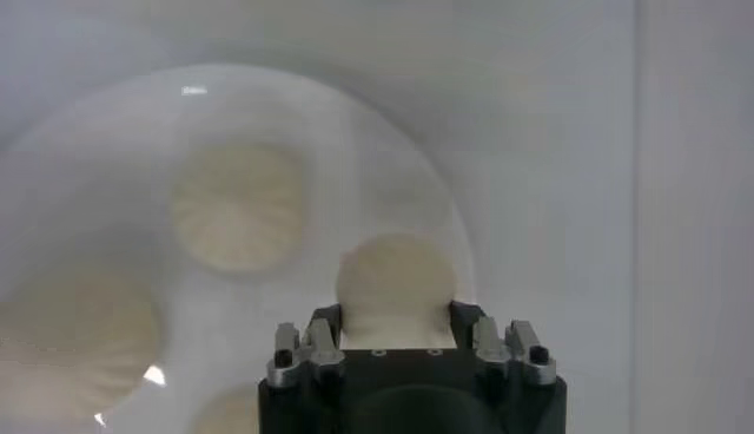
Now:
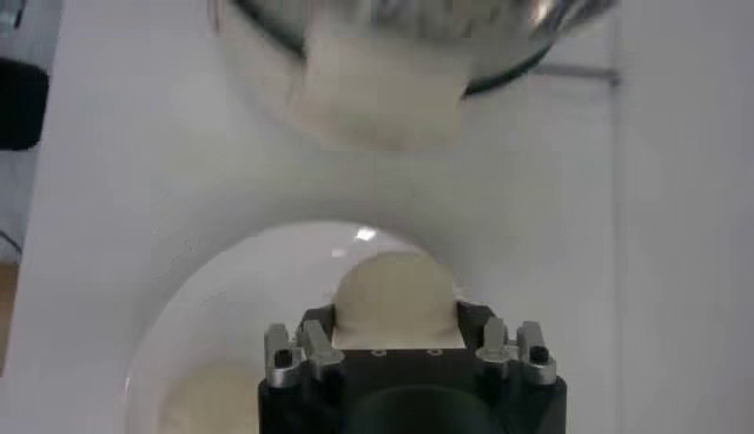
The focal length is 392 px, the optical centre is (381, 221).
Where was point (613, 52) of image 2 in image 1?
out of view
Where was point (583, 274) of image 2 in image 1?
[599, 164]
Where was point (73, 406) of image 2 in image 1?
out of view
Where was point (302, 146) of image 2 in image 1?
out of view
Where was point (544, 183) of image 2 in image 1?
[555, 47]
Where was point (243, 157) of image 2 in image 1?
out of view
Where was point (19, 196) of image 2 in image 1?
out of view
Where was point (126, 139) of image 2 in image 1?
out of view
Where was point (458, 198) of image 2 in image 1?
[446, 55]
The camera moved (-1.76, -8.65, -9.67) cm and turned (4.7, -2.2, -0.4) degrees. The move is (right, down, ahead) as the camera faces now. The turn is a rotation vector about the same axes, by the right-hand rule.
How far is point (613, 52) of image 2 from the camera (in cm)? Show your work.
Same point in image 1: out of view, so can't triangulate
Estimated depth ≈ 51.3 cm
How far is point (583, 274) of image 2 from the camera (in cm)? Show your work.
Same point in image 1: (599, 164)
Lens distortion: small
With the camera's turn undone = (599, 164) rotated by (-4.7, 2.2, 0.4) degrees = (617, 197)
Disparity in y = 197 - 274 = -77 px
Pixels from centre = 197 - 221 = -24 px
Depth = (focal length · move down - pixels from centre · move ahead) / disparity = (392 · (-8.65) - (-24) · (-9.67)) / (-77) = (-3390.8 - 232.08) / (-77) = -3622.88 / (-77) = 47.1 cm
